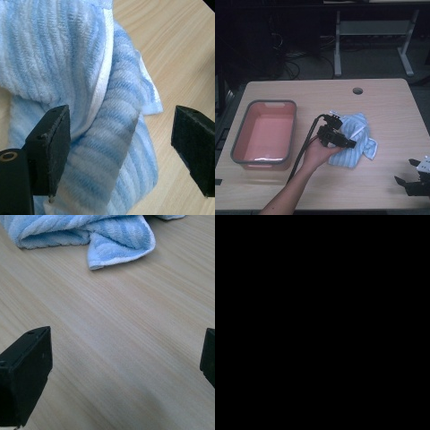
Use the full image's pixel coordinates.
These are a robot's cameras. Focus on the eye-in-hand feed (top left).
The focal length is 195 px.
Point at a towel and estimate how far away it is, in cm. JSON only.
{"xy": [48, 58], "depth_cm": 12.7}
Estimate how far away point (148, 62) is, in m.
0.24
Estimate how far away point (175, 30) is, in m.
0.28
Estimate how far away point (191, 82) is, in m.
0.25
